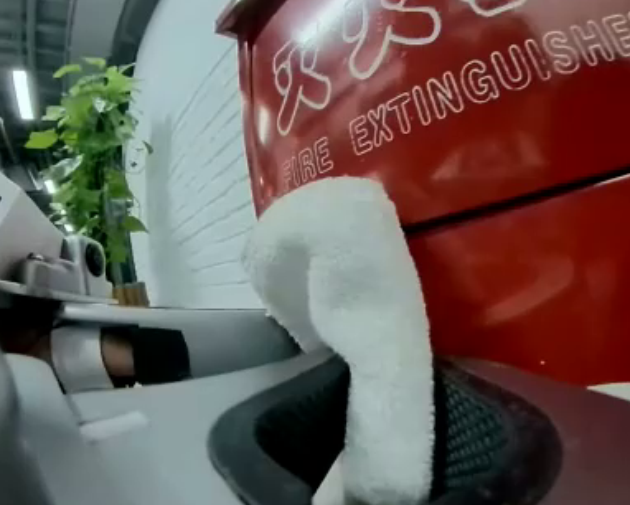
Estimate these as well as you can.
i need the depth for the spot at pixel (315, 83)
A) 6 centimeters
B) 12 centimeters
B
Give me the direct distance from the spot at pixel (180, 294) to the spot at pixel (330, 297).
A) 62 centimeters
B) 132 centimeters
B
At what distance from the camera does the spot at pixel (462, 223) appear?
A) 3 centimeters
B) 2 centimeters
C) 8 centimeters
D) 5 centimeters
C
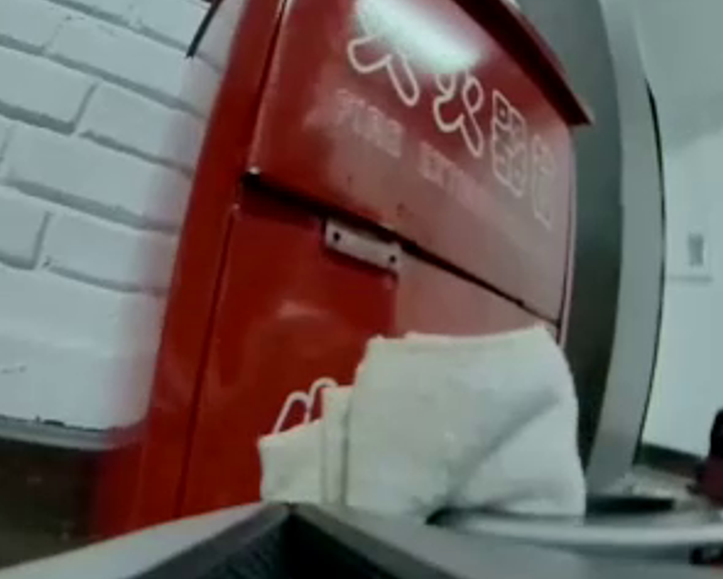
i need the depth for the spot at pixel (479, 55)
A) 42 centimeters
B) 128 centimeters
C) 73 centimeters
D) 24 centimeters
D
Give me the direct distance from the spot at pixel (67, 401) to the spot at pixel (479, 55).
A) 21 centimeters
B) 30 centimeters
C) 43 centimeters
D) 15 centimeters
C
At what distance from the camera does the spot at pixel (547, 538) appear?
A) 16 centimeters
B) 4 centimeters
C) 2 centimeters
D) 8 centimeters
D
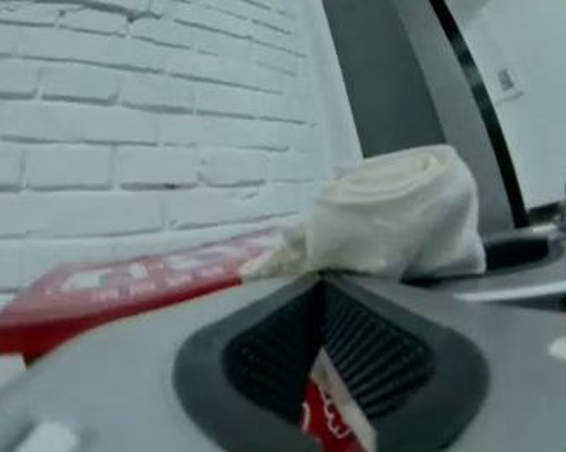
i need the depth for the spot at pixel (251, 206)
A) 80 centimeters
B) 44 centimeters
B
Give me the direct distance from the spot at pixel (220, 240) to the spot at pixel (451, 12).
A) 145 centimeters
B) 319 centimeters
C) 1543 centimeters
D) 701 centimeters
B
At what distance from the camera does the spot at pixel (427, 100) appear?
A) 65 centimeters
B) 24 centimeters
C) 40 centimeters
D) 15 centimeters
C
